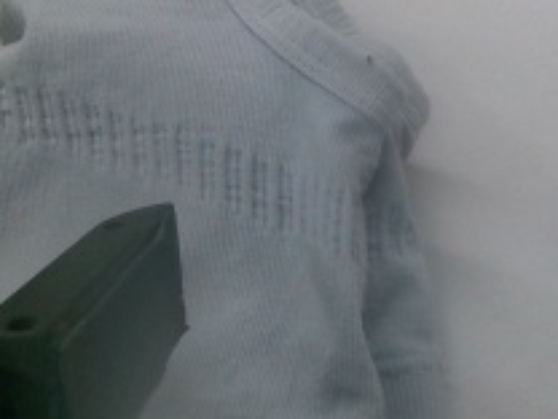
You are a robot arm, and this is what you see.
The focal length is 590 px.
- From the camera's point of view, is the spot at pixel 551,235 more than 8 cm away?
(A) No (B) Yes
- (B)
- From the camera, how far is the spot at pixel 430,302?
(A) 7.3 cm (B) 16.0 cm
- (B)
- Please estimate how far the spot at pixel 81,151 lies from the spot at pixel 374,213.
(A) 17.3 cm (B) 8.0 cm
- (B)
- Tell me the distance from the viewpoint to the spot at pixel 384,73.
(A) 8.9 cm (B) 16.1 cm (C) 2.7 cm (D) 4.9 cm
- (B)
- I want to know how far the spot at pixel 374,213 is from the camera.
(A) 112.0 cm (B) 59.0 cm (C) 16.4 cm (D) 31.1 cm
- (C)
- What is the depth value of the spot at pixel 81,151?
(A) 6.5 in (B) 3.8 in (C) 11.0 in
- (A)
